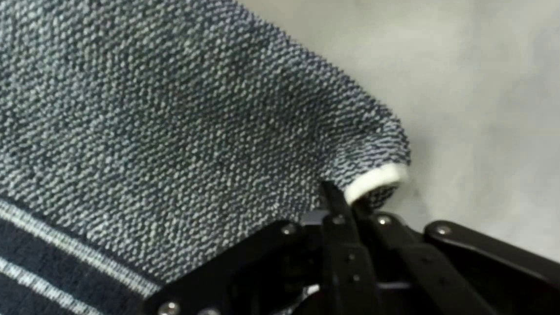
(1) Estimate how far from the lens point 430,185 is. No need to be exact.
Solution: about 20 cm
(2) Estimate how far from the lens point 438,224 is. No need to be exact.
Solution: about 12 cm
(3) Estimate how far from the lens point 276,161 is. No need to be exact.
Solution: about 18 cm
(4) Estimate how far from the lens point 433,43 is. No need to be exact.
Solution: about 20 cm
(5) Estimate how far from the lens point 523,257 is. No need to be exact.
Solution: about 11 cm
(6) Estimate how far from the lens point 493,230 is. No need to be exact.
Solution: about 21 cm
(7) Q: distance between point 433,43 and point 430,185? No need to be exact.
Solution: about 8 cm
